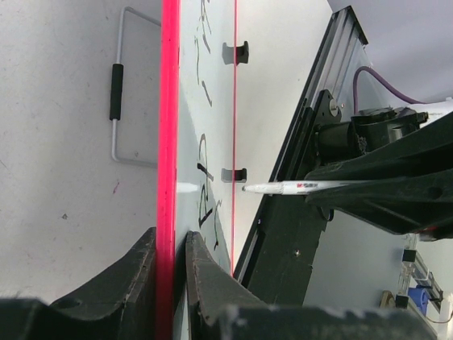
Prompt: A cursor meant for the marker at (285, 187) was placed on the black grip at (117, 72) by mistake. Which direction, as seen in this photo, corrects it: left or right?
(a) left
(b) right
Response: b

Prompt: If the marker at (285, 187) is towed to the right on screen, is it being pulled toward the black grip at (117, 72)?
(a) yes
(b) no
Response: b

